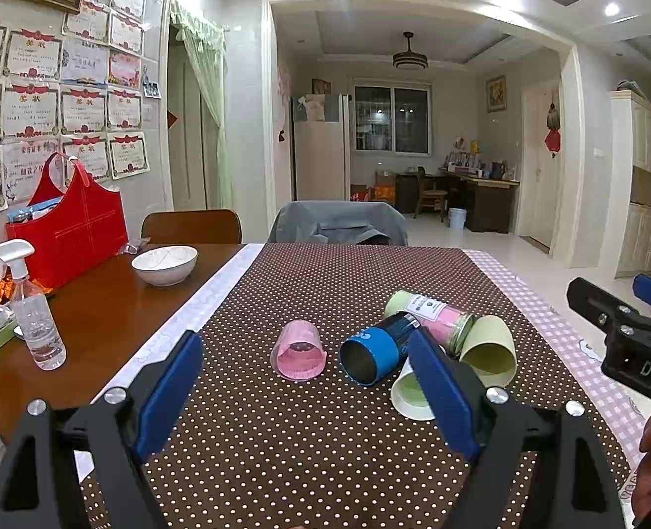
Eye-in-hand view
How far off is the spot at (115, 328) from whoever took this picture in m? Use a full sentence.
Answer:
The distance from the camera to the spot at (115, 328) comes out to 0.46 metres.
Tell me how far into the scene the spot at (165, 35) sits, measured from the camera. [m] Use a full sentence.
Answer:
The camera sees the spot at (165, 35) at a depth of 1.20 metres.
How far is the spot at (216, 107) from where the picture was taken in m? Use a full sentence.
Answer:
The image puts the spot at (216, 107) at a depth of 2.04 metres.
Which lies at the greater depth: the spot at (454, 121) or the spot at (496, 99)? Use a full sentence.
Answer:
Of the spot at (454, 121) and the spot at (496, 99), the one farther from the camera is the spot at (454, 121).
